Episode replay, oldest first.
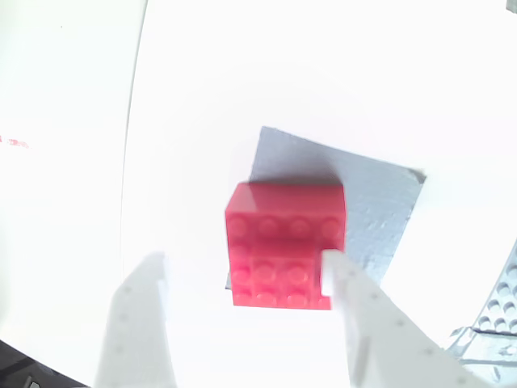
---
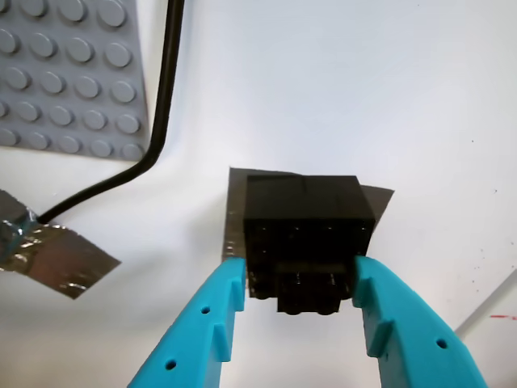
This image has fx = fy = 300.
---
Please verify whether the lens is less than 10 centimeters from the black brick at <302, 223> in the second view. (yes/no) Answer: Yes
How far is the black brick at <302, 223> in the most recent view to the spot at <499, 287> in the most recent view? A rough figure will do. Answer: ~9 centimeters
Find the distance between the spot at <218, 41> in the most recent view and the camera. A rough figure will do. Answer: ~7 centimeters
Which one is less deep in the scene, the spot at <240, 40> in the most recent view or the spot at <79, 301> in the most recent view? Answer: The spot at <240, 40> in the most recent view
